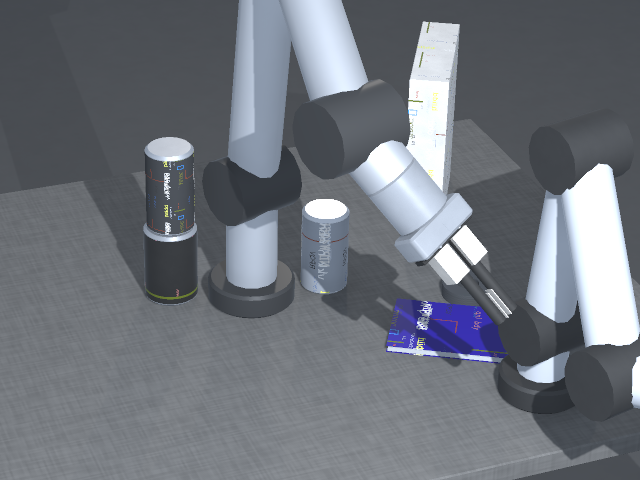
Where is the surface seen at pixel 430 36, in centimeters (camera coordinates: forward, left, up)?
(280.0, -16.4, 30.1)

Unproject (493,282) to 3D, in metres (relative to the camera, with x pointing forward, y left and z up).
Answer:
(2.216, -0.203, -0.050)

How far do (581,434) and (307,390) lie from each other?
35.7 centimetres

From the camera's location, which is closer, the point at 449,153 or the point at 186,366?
the point at 186,366

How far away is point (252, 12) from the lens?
2381 millimetres

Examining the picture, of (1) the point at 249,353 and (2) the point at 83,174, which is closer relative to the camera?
(1) the point at 249,353

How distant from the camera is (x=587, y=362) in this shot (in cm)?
215.0

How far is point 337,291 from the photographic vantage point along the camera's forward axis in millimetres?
2663

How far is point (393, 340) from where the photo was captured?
2546mm

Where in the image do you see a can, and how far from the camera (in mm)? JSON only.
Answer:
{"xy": [169, 186], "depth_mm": 2531}

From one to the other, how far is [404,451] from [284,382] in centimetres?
21.0

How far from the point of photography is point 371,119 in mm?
2130

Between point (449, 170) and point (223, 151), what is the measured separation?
2.173m

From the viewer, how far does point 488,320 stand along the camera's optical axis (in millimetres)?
2595

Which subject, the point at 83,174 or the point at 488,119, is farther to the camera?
the point at 488,119

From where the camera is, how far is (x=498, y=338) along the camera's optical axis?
2556mm

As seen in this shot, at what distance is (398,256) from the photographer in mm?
2759

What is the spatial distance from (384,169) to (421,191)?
5.1 centimetres
